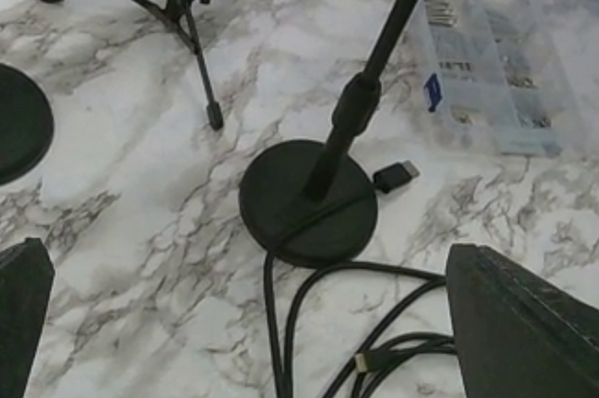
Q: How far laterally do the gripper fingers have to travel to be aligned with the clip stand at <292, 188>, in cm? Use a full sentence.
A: The lateral offset of the clip stand at <292, 188> from the gripper fingertips is 1.3 cm right.
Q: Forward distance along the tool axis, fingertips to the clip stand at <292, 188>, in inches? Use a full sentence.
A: The remaining forward travel before the fingers are even with the clip stand at <292, 188> is 10.5 in.
